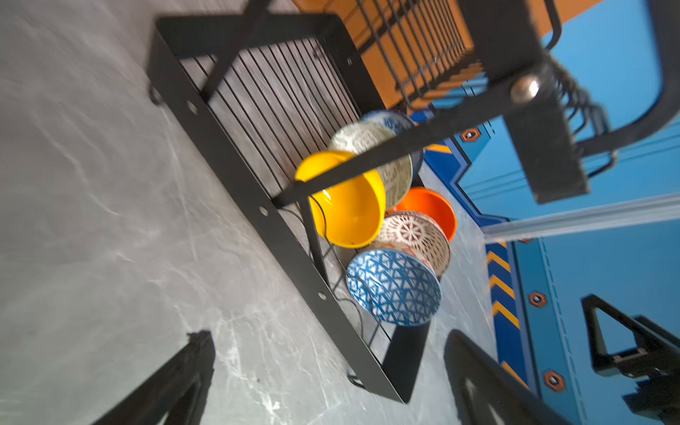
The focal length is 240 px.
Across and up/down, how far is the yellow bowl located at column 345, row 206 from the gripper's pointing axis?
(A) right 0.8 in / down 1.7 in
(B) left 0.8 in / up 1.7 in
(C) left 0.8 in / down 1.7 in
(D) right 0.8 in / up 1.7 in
(A)
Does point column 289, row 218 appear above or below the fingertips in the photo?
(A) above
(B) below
(A)
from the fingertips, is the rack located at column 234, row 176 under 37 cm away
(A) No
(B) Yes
(B)
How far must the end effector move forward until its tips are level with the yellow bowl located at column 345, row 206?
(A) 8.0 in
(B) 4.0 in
(A)
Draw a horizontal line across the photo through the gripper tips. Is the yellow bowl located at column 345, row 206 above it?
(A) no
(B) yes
(B)
